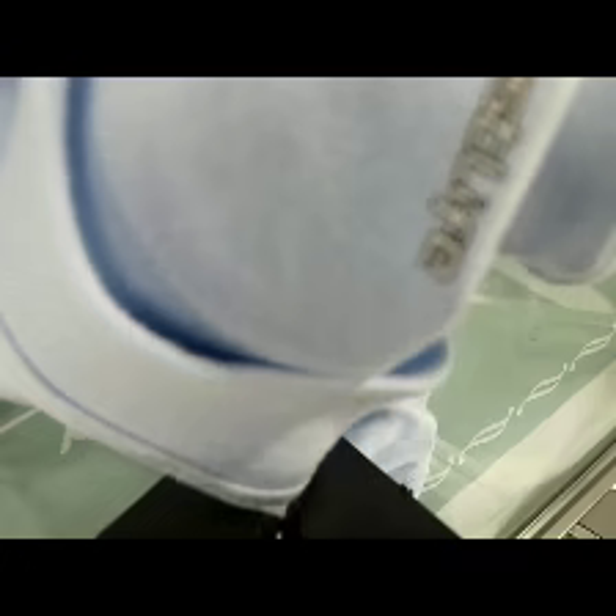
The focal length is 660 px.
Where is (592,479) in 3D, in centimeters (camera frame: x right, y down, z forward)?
(15.6, 8.3, 33.8)

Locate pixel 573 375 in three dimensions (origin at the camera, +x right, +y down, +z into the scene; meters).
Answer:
(0.124, 0.025, 0.286)

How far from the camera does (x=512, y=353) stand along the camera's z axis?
25.2 centimetres

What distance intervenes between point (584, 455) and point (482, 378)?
114 mm

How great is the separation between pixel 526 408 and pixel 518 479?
0.126 ft

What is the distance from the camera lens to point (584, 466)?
0.327m

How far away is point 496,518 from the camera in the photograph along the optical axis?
28.9 cm

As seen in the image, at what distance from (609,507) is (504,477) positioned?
119mm

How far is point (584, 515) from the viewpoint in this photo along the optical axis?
0.344 meters

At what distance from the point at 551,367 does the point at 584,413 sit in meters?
0.049

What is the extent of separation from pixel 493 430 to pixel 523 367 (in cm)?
2.8

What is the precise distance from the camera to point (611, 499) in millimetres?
358

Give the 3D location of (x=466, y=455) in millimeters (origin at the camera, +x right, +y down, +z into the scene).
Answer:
(70, 53, 256)

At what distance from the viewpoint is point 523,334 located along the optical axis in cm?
25.1

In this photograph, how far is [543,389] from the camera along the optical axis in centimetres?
27.5

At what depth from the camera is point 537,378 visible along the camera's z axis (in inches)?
10.57

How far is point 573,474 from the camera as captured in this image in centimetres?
32.1
